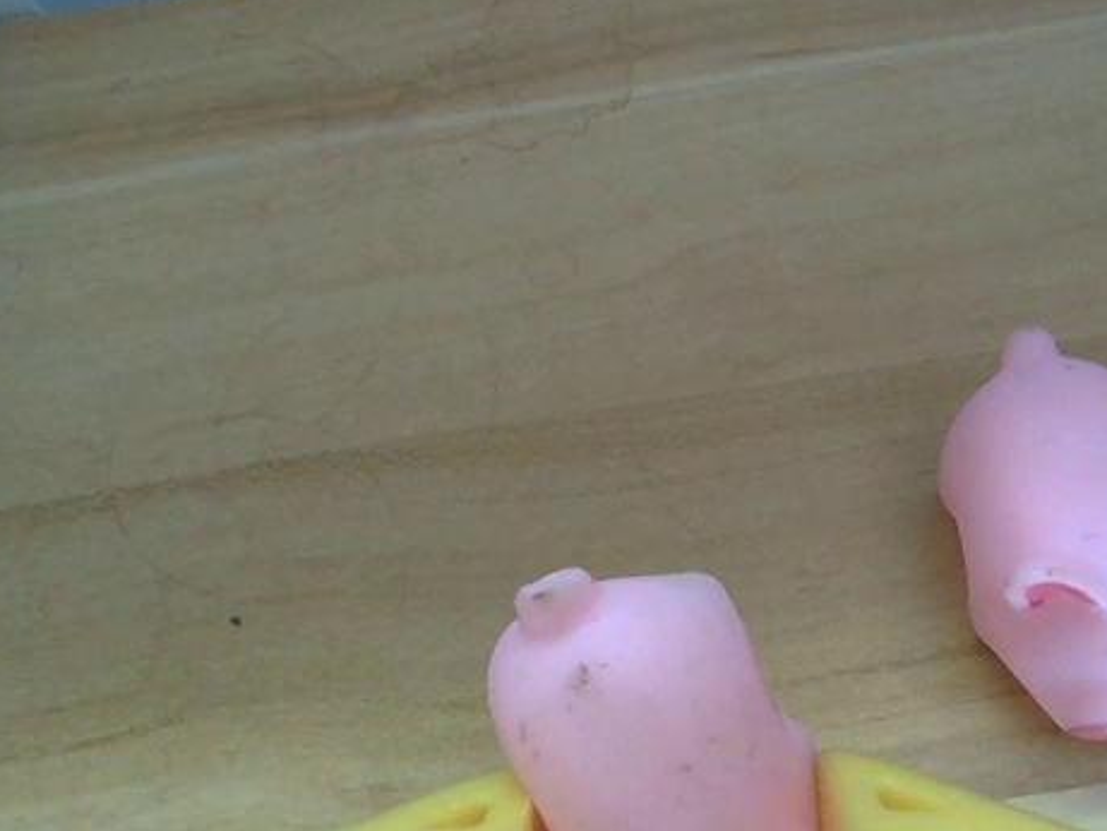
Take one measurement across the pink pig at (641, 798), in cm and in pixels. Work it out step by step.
True size ≈ 2.5 cm
Opposite edges: (538, 813), (814, 773)
Apparent size = √((814 - 538)² + (813 - 773)²) = 279 px
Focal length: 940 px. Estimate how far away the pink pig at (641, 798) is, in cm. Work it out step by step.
Depth = focal length · true size / apparent size = 940 · 2.5 / 279 = 8.4 cm
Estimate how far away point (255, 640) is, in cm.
13.7
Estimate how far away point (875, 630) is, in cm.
13.0
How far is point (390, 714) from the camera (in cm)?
13.0
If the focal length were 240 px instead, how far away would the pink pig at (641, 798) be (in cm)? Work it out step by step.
Depth = focal length · true size / apparent size = 240 · 2.5 / 279 = 2.2 cm
